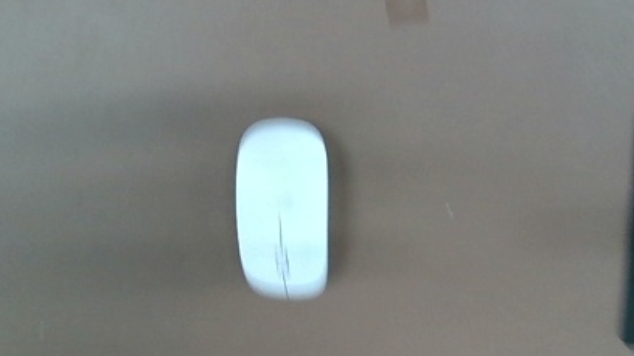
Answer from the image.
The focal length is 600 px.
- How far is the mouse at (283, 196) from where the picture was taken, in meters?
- Somewhere near 0.379 m.
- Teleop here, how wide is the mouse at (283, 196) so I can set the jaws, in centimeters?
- Maybe 5.7 cm.
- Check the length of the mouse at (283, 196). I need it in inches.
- It measures roughly 4.8 in.
